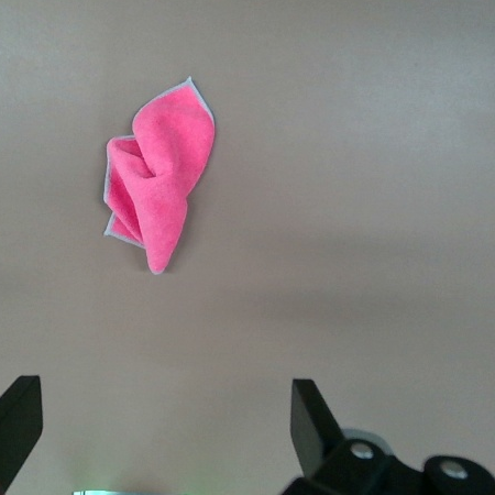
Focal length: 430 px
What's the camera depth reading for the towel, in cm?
approximately 48.5cm
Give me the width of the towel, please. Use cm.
approximately 11.7cm
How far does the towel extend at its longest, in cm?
approximately 21.4cm
